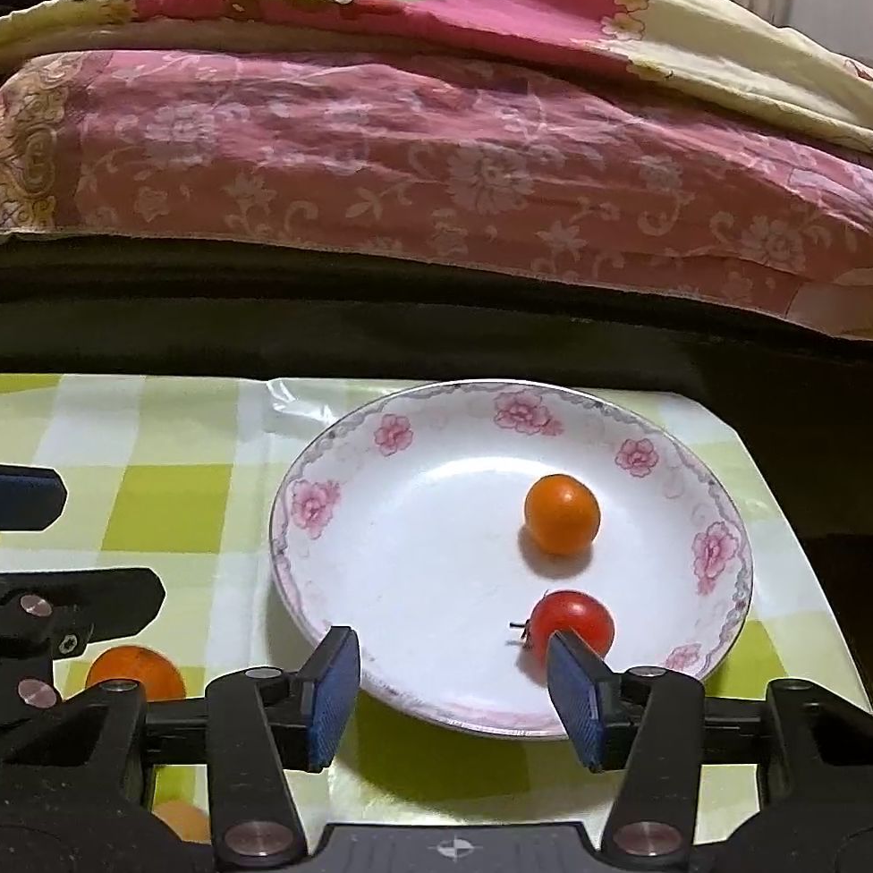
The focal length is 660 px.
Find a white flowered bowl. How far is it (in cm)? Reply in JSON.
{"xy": [397, 521], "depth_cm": 27.6}
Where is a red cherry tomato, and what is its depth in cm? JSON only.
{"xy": [576, 613], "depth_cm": 21.6}
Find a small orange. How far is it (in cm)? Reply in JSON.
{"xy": [561, 516], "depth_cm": 25.7}
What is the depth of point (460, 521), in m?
0.279
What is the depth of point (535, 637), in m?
0.221
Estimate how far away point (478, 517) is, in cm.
28.2
